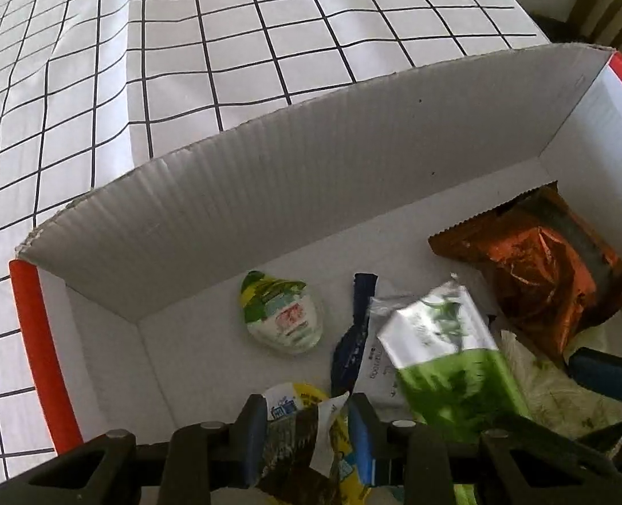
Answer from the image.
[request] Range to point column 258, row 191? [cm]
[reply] 16.6
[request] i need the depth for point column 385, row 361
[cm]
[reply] 19.9
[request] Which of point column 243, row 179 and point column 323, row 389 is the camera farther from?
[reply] point column 323, row 389
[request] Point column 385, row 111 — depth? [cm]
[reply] 15.4
